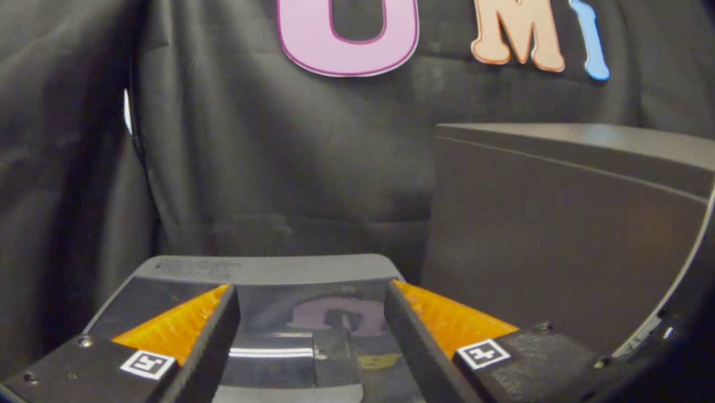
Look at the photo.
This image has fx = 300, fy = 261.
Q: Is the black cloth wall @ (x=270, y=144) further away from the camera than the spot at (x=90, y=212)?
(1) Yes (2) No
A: (1) Yes
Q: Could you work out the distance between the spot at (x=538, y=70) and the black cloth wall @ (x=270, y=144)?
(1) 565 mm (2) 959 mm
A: (1) 565 mm
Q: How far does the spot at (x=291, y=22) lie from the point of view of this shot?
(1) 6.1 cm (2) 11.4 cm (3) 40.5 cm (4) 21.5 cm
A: (3) 40.5 cm
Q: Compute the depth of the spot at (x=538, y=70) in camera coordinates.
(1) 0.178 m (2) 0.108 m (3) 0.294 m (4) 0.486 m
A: (4) 0.486 m
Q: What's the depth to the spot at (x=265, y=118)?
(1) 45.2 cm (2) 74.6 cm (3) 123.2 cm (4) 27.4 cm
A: (1) 45.2 cm
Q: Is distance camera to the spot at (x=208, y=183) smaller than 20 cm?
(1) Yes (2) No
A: (2) No
